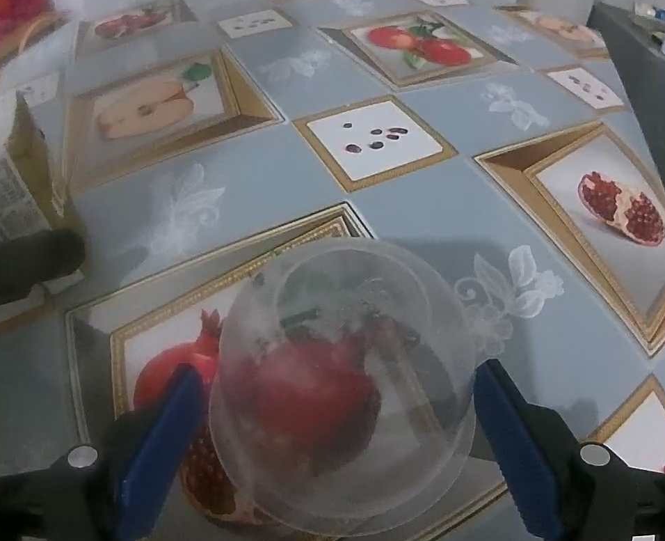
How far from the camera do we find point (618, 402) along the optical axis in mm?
131

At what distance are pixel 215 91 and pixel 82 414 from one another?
210 millimetres

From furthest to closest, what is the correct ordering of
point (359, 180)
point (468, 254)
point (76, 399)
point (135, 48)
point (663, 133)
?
point (663, 133) → point (135, 48) → point (359, 180) → point (468, 254) → point (76, 399)

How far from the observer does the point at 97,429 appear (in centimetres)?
12.5

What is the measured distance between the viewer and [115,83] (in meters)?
0.274

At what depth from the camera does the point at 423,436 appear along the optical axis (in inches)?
4.22

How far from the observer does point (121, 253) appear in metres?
0.173

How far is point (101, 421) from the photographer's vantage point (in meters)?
0.126

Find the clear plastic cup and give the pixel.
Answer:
(344, 395)

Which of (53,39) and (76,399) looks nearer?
(76,399)

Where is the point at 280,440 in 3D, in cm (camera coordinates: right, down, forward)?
(-1.3, 4.3, 10.4)

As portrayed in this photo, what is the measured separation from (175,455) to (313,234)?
11.2cm

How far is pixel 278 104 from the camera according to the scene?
24.4 centimetres

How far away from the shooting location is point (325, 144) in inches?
8.56

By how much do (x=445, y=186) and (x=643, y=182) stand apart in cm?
14.0

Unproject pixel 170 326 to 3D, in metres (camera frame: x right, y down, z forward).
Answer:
(-0.060, 0.021, 0.152)

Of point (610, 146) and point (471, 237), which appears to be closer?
point (471, 237)

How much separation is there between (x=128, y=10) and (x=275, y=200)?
399mm
